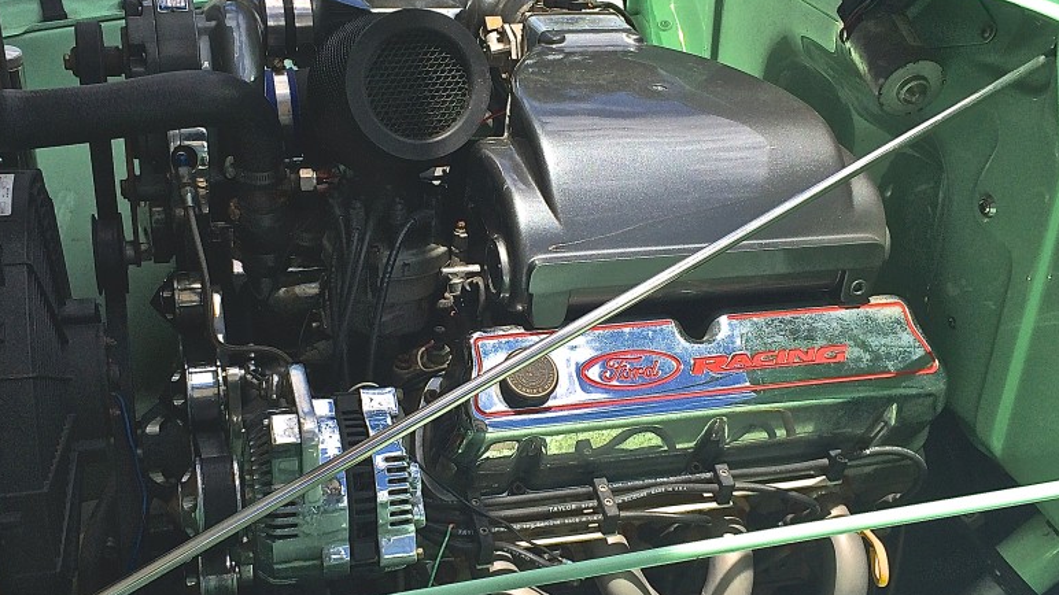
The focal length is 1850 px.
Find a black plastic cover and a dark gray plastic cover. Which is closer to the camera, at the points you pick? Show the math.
Black plastic cover: at (30, 388), depth ≈ 163.5 cm
Dark gray plastic cover: at (661, 181), depth ≈ 185.1 cm
Compare the depths: 163.5 < 185.1
Answer: black plastic cover
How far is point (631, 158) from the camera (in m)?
1.856
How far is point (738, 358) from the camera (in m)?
1.828
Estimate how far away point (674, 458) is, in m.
1.837
